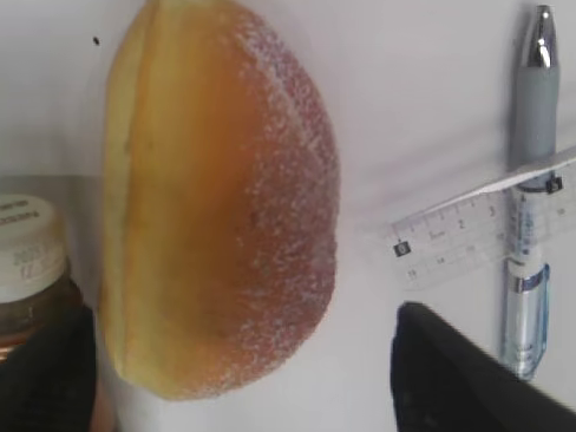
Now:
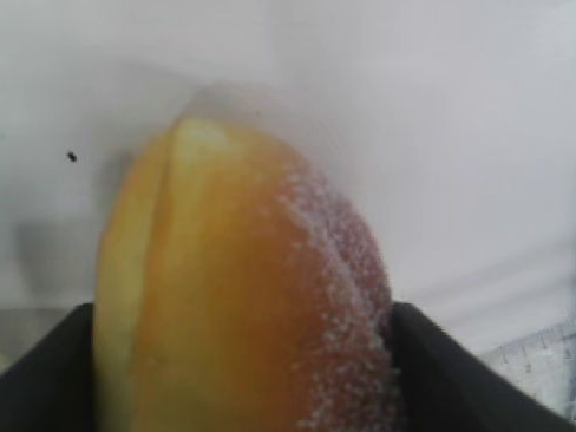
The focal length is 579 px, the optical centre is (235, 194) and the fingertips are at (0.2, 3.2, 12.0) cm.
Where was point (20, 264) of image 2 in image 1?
[52, 132]
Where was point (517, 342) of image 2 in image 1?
[450, 202]
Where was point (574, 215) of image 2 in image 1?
[493, 99]
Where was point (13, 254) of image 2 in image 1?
[47, 124]
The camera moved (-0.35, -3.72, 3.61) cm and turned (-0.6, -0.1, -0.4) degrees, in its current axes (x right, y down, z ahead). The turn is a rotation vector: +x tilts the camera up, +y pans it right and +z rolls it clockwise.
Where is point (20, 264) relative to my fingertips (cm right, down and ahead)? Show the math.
Match in image 1: (52, 132)
Lens distortion: small
Without the rotation = (52, 132) rotated by (0.6, 0.1, 0.4) degrees = (53, 125)
Disparity in y = 125 − 264 = -139 px
Pixels from centre = 125 − 194 = -69 px
Depth = (focal length × move down − pixels from centre × move ahead) / disparity = (579 × (-3.72) − (-69) × 3.61) / (-139) = (-2153.88 − (-249.09)) / (-139) = -1904.79 / (-139) = 13.7 cm
Right of the camera = (x − centre x) × depth / focal length = (20 − 235) × 13.7 / 579 = -5.1 cm
Down from the camera = (y − centre y) × depth / focal length = (264 − 194) × 13.7 / 579 = 1.7 cm
Offset = (right, down, depth) − fingertips = (-5.1, 1.7, 13.7) − (0.2, 3.2, 12.0) = (-5.3, -1.5, 1.7) cm
Would the fingertips close on that exact spot? no
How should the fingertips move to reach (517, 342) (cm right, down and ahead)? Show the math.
Match in image 1: (450, 202)
Lens distortion: small
Without the rotation = (450, 202) rotated by (0.6, 0.1, 0.4) degrees = (451, 197)
Disparity in y = 197 − 342 = -145 px
Pixels from centre = 197 − 194 = 3 px
Depth = (focal length × move down − pixels from centre × move ahead) / disparity = (579 × (-3.72) − 3 × 3.61) / (-145) = (-2153.88 − 10.83) / (-145) = -2164.71 / (-145) = 14.9 cm
Right of the camera = (x − centre x) × depth / focal length = (517 − 235) × 14.9 / 579 = 7.3 cm
Down from the camera = (y − centre y) × depth / focal length = (342 − 194) × 14.9 / 579 = 3.8 cm
Offset = (right, down, depth) − fingertips = (7.3, 3.8, 14.9) − (0.2, 3.2, 12.0) = (7.1, 0.6, 2.9) cm
Would the fingertips close on that exact spot? no
